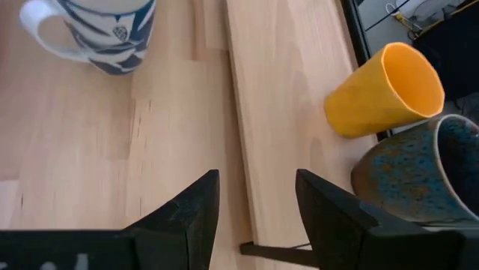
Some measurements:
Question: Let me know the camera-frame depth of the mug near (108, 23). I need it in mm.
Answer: 198

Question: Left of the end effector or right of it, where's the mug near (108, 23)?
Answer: left

